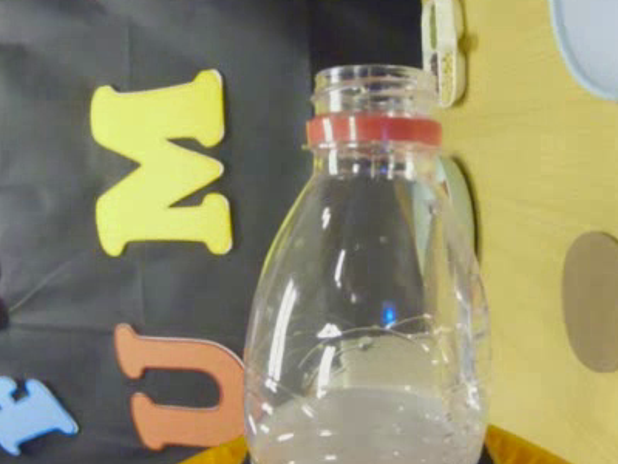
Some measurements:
If you measured from the camera, would the round brown coaster at 601,302 or the surface at 88,189 be closer? The round brown coaster at 601,302.
If you measured from the camera, would the surface at 536,170 or the surface at 431,444 be closer? The surface at 431,444.
If you measured from the camera, would the surface at 348,19 or the surface at 329,457 be closer? The surface at 329,457.
If you measured from the camera, would the surface at 31,387 or the surface at 359,266 be closer? The surface at 359,266.
Give me the direct distance from the round brown coaster at 601,302 to the surface at 431,444. 0.284 metres.
Distance, the surface at 31,387 to the surface at 359,266? 1.158 metres.
